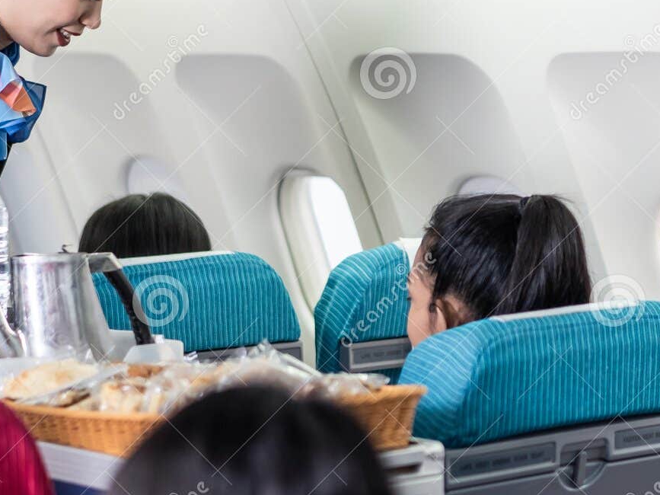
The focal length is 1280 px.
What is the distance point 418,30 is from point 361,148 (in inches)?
38.2

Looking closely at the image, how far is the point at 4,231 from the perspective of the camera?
2419 mm

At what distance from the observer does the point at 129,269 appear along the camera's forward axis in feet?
10.6

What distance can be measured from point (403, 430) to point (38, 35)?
131cm

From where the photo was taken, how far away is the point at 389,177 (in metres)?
6.41

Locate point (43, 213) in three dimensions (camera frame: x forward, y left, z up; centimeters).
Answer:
(725, 164, 19)

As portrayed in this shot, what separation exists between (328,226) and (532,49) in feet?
7.63

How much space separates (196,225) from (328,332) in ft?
4.41

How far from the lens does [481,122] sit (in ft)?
18.5

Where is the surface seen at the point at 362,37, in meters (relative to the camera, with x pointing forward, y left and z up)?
(6.06, -0.16, 1.00)

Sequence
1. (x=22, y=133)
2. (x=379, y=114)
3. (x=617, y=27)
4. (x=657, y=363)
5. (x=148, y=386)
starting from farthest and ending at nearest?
(x=379, y=114) > (x=617, y=27) > (x=22, y=133) > (x=657, y=363) > (x=148, y=386)

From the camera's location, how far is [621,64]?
486 centimetres

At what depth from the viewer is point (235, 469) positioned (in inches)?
41.5

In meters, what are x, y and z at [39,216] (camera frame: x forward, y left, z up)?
(7.27, 1.66, 0.18)

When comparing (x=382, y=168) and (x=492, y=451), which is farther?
(x=382, y=168)

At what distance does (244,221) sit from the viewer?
23.0ft

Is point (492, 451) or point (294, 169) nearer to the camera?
point (492, 451)

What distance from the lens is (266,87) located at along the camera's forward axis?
657 centimetres

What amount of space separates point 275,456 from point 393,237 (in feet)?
18.2

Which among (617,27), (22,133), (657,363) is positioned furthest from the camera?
(617,27)

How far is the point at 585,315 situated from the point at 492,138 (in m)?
3.60

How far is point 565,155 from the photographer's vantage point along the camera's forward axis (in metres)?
5.26

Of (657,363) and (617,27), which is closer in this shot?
(657,363)
